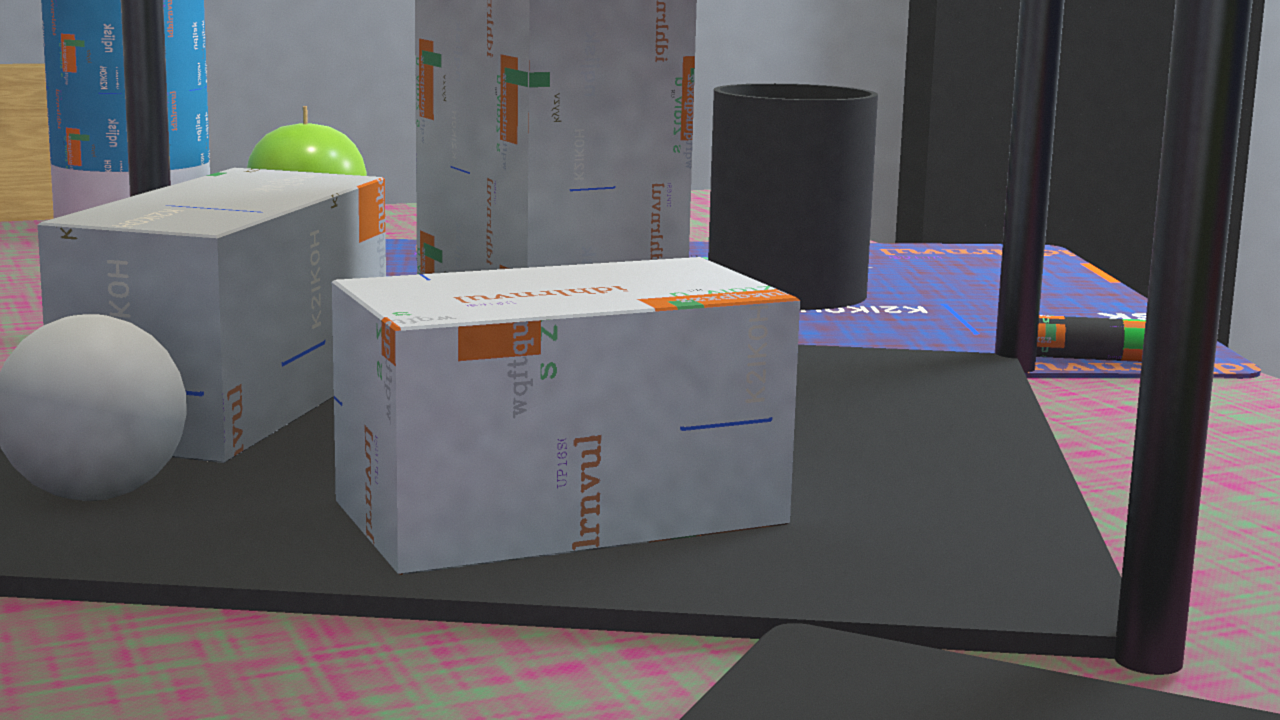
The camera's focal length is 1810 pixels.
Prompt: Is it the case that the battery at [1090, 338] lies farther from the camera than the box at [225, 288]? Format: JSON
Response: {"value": true}

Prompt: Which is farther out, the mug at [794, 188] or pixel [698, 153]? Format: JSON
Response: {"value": "pixel [698, 153]"}

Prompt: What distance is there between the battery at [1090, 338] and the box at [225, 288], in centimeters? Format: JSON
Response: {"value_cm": 38.0}

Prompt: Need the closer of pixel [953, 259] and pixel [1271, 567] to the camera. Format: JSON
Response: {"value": "pixel [1271, 567]"}

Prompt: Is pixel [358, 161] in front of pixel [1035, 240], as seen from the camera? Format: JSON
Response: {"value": false}

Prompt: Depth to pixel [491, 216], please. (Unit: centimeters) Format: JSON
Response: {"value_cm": 63.0}

